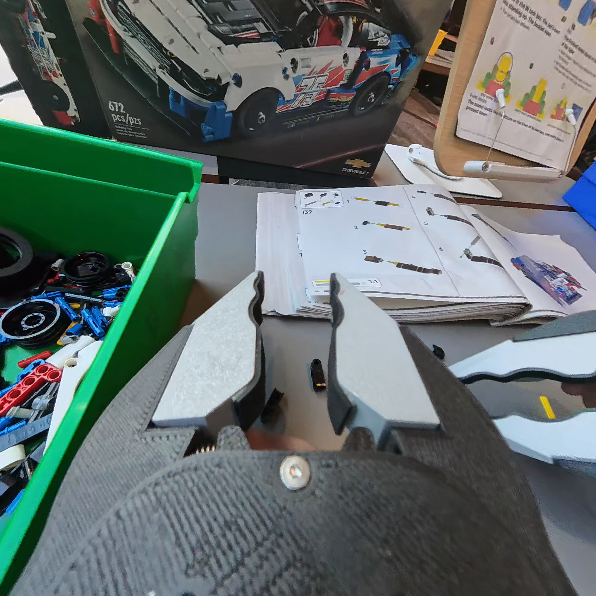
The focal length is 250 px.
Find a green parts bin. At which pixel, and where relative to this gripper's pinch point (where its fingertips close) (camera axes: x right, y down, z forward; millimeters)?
[135,290], offset (-63, 12, -55)

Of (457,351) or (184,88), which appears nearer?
(457,351)

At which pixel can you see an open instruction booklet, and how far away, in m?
(403, 258), 0.267 m

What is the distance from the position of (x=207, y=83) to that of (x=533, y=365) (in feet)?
1.385

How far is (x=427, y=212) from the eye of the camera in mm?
309

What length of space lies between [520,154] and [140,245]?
1.764 feet

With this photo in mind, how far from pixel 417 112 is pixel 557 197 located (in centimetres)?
340.1

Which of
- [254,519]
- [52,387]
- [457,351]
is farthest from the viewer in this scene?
[457,351]

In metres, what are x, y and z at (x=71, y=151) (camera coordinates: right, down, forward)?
(-0.138, -0.089, 0.153)

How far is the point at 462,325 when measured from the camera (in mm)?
267

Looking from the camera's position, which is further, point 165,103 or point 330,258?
point 165,103

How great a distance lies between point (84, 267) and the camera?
18.9 cm

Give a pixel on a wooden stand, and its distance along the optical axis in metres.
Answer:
(453, 111), 0.328 metres

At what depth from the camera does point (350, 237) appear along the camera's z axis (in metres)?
0.287

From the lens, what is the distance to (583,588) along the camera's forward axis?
0.505 ft

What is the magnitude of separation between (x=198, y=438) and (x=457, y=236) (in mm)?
322

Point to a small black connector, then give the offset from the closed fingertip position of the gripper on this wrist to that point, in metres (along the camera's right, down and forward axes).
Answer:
(316, 374), offset (0.015, 0.074, 0.040)

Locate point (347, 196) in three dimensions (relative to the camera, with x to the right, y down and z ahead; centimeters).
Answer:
(6.5, -13.4, 33.0)

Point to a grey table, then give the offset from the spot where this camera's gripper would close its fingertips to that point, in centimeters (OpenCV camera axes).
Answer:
(225, 225), offset (-8.1, -6.7, 13.0)

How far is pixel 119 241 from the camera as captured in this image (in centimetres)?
20.0

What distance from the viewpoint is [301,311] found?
21.8cm

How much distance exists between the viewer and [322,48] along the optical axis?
0.950 ft

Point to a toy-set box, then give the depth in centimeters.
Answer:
(258, 80), 30.5 centimeters
